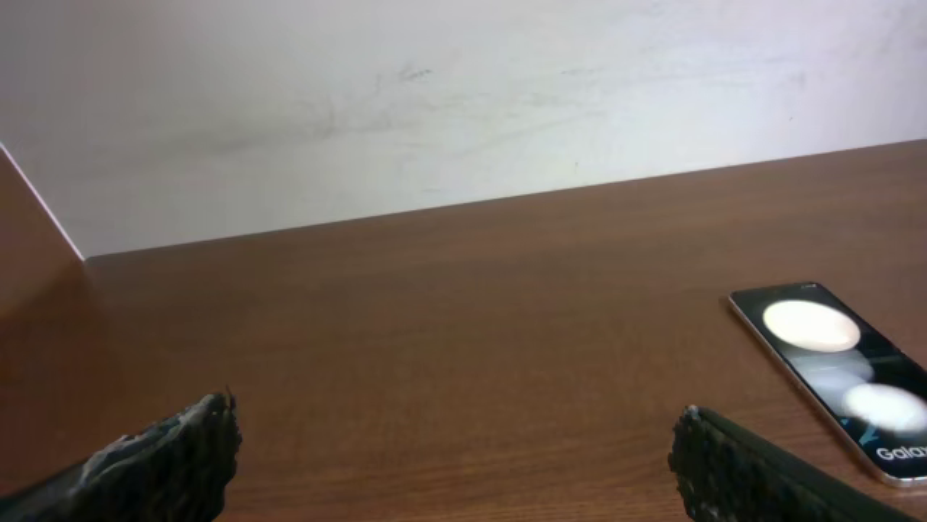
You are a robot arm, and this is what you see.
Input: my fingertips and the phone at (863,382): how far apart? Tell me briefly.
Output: Something like 31.1 centimeters.
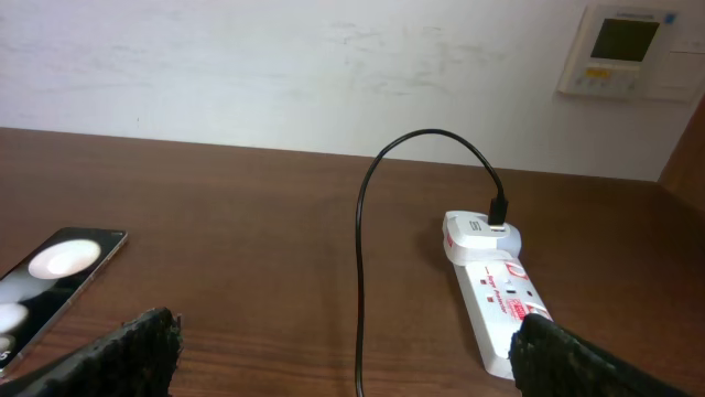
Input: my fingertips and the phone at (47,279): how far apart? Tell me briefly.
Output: Something like 35.1 centimeters.
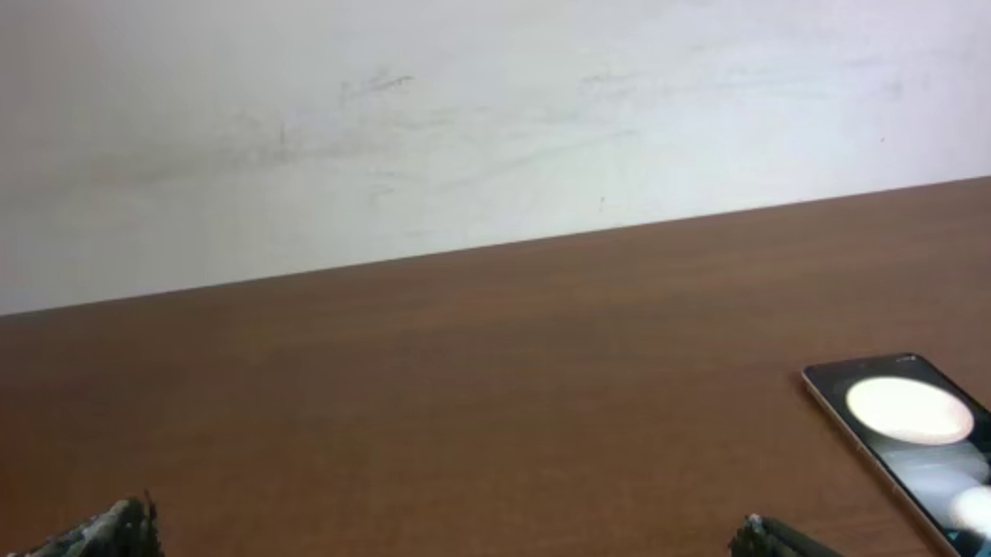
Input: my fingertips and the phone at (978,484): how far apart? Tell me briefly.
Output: Something like 31.1 centimeters.
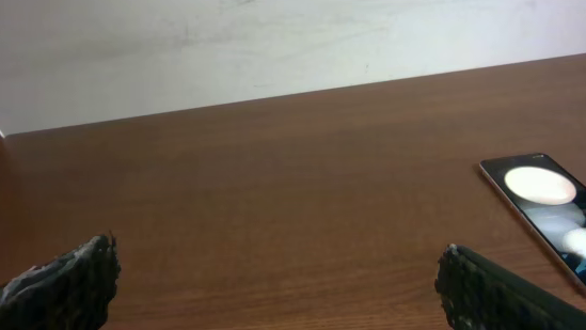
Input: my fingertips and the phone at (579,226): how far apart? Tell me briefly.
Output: Something like 31.1 centimeters.
